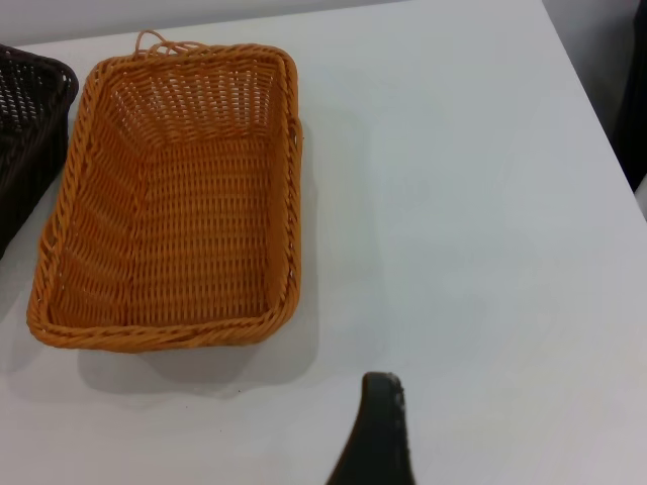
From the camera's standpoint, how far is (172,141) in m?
0.634

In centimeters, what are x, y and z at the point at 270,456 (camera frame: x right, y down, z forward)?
(-3.6, 15.7, 46.5)

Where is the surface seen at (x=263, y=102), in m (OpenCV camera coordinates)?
(-0.054, -0.143, 0.607)

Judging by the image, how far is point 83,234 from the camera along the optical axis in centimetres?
52.2

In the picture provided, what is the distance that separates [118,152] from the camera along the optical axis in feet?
1.940

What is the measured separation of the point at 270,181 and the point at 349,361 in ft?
0.656

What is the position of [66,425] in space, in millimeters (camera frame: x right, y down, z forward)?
(-198, 141, 489)

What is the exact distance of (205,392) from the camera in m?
0.495

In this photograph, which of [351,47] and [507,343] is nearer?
[507,343]

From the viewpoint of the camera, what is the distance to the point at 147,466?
1.539 ft

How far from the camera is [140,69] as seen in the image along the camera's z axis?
589 mm

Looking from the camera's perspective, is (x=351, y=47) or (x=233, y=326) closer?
(x=233, y=326)

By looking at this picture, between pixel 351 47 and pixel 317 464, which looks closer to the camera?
pixel 317 464

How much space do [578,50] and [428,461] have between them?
0.688 meters

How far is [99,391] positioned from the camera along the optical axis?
50.1cm

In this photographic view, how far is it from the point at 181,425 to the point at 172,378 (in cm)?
4.0

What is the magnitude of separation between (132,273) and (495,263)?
0.318 metres

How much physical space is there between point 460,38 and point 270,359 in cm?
41.6

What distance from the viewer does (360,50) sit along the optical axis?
0.683 m

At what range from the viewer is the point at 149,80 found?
597 millimetres

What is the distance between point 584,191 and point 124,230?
42.2 cm
